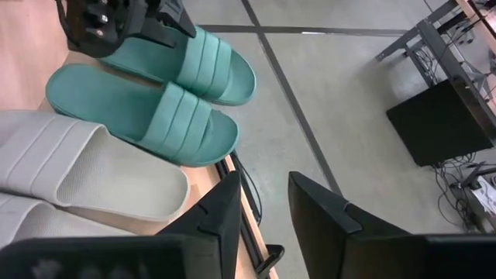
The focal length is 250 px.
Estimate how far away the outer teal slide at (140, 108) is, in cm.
32.8
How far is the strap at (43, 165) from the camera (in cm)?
28.3
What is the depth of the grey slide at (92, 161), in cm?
28.8
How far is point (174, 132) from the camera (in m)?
0.335
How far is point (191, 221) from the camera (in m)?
0.066
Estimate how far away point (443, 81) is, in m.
1.919
